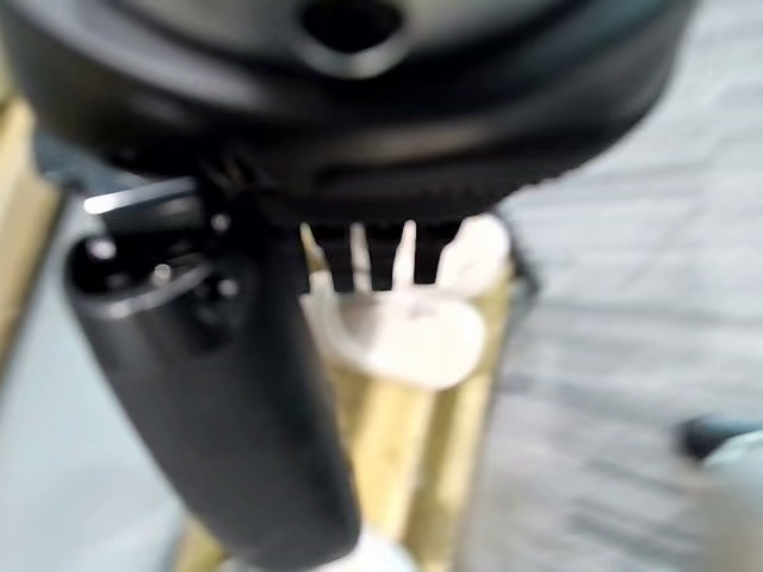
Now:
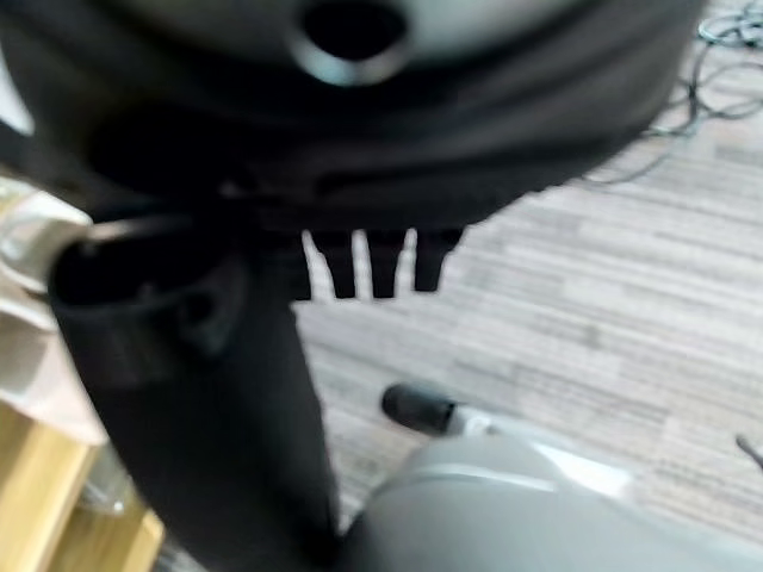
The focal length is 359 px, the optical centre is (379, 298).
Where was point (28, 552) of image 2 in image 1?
[377, 499]
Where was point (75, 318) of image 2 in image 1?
on the gripper
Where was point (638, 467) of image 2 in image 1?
out of view
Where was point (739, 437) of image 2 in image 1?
out of view
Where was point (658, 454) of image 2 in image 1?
out of view
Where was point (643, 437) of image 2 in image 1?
out of view
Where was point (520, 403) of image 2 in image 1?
out of view
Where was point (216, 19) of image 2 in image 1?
on the gripper
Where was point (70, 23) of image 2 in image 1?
on the gripper
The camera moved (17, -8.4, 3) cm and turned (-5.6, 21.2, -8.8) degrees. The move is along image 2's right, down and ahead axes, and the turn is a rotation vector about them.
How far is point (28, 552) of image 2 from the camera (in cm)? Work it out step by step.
In image 1: (377, 499)
Lens distortion: too large to triangulate
Estimated depth ~ 34.3 cm
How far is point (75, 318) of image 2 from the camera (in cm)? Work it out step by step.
In image 1: it moves with the camera, so can't triangulate
Estimated depth ~ 6.5 cm
